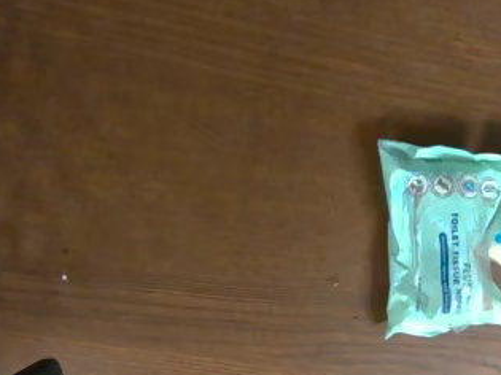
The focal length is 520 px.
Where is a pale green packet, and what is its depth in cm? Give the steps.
Location: (444, 180)
Edges: (446, 147), (453, 330)
Apparent size = √((453 - 446)² + (330 - 147)²) = 183 px
True size ≈ 11.1 cm
Depth = focal length · true size / apparent size = 520 · 11.1 / 183 = 31.5 cm
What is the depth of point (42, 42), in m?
0.31
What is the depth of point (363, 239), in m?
0.33
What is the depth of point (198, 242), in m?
0.32
